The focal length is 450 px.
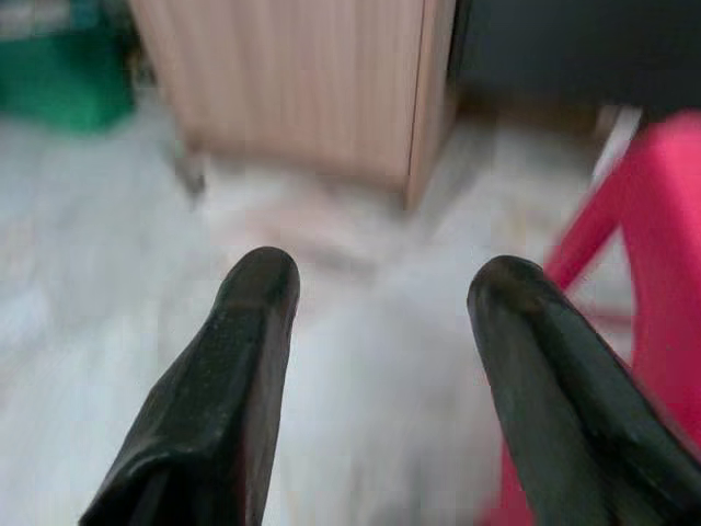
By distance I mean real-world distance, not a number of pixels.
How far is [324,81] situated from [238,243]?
353 millimetres

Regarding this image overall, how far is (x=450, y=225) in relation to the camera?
92.3 cm

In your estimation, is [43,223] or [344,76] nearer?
[344,76]

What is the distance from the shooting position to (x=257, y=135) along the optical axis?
94.6 cm

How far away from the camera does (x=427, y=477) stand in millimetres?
604

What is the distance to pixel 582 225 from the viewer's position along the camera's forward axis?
475mm

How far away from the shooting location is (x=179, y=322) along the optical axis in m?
0.78

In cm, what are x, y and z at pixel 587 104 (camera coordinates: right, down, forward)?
(43.6, -29.0, 82.6)

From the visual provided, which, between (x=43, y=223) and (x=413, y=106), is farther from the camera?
(x=43, y=223)

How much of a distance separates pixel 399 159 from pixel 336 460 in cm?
54.2

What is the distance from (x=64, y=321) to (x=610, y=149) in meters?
1.13

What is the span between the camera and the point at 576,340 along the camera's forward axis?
6.8cm

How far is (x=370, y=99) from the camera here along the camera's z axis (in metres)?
0.79

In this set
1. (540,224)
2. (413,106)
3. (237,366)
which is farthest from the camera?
(540,224)

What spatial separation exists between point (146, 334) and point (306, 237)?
345 millimetres

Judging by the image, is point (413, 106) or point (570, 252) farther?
point (413, 106)

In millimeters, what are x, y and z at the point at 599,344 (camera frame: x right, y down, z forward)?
(38, 13, 68)

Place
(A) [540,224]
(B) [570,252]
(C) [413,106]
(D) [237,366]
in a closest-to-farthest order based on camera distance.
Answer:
(D) [237,366] < (B) [570,252] < (C) [413,106] < (A) [540,224]

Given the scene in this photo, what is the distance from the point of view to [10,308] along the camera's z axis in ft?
2.67

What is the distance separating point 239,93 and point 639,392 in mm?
936

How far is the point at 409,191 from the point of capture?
0.90m

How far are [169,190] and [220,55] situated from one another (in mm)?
331

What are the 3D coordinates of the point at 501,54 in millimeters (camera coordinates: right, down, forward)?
(269, -377, 812)
